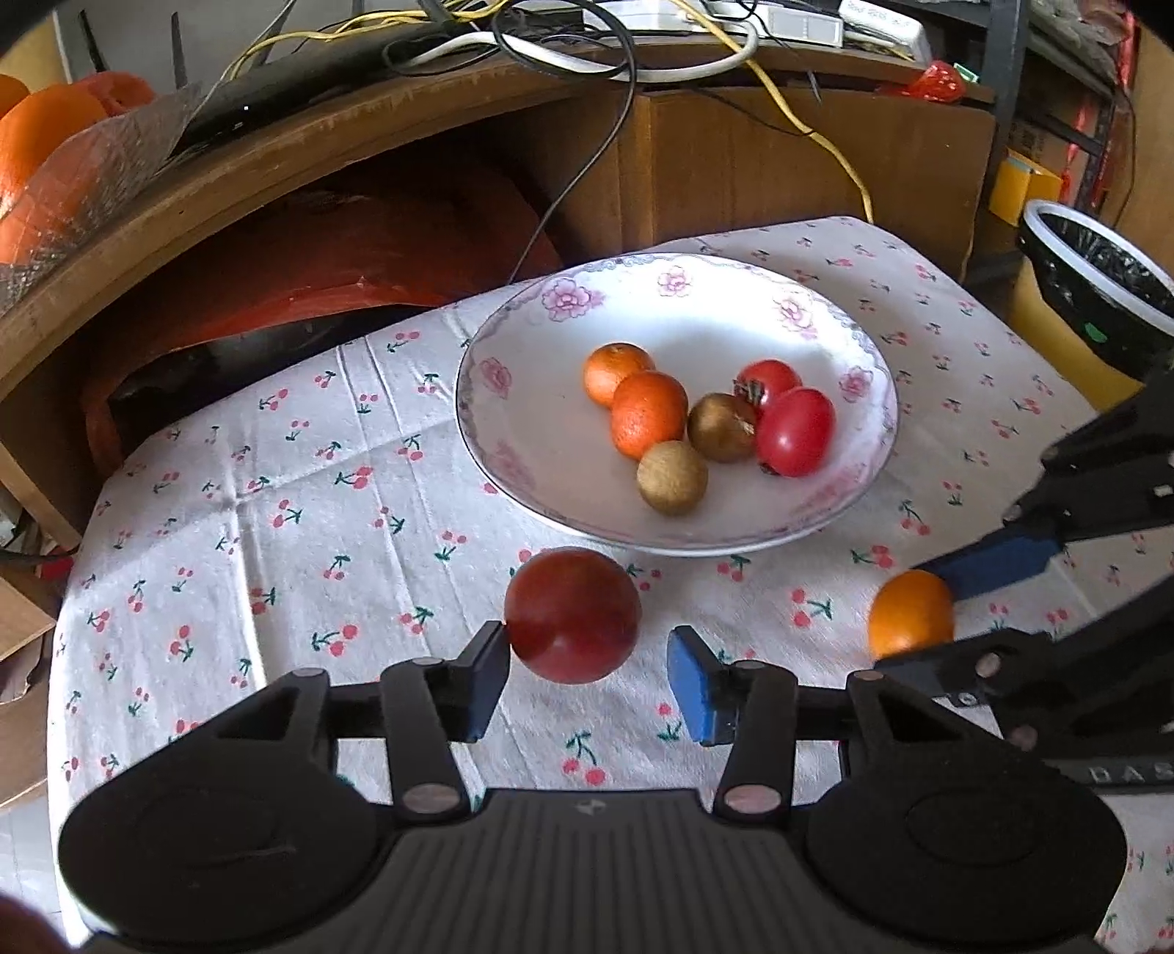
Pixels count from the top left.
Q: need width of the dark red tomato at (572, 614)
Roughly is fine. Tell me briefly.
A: Approximately 39 millimetres.
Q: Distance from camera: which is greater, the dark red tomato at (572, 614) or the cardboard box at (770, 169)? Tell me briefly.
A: The cardboard box is further.
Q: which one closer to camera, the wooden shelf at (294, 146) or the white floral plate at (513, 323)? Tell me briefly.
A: The wooden shelf, by the look of it.
